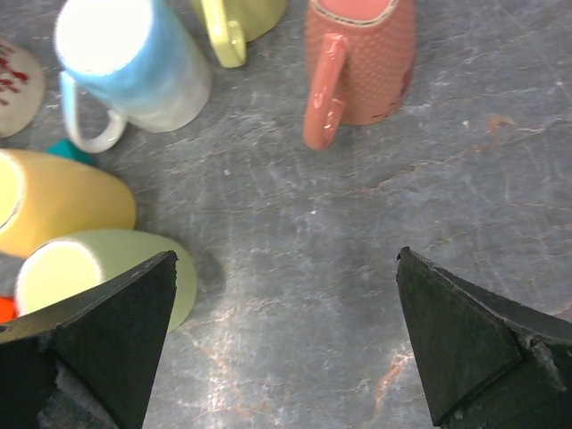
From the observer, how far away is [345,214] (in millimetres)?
296

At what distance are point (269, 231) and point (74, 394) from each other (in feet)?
0.749

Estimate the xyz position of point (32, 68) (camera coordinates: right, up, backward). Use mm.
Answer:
(-233, 135, -356)

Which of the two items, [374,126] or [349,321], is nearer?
[349,321]

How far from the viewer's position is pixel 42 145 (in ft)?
1.175

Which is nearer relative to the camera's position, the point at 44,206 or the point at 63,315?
the point at 63,315

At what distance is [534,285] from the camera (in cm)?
26.3

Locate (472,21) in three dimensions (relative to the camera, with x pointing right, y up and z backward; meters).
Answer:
(0.147, 0.153, -0.302)

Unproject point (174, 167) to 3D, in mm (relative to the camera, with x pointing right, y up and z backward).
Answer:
(-94, 40, -329)

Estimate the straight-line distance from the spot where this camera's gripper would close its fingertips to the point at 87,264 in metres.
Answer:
0.130

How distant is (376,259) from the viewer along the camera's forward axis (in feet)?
0.937

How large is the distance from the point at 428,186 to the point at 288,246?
115 mm

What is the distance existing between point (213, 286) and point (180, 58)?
0.173 m

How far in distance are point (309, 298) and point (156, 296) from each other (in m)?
0.177

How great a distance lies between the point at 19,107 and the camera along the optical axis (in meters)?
0.348

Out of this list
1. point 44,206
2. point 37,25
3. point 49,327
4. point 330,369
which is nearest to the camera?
point 49,327

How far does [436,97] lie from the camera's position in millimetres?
297

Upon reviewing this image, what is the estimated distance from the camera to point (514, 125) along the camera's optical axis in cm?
28.3

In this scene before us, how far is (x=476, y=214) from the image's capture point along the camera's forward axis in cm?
27.8

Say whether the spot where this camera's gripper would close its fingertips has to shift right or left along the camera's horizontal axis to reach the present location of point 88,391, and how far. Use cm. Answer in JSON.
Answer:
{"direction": "left", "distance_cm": 4.4}

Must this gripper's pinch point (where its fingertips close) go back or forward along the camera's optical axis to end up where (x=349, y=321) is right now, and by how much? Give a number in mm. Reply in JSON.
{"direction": "forward", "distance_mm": 133}

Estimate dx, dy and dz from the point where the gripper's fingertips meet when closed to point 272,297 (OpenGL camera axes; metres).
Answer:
(-0.011, -0.046, -0.146)

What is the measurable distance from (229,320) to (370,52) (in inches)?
8.38

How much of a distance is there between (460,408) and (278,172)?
0.237m

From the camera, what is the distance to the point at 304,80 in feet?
1.050

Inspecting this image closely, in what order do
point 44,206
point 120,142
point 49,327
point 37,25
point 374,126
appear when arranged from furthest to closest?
point 37,25 → point 120,142 → point 374,126 → point 44,206 → point 49,327

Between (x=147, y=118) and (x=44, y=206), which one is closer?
(x=44, y=206)
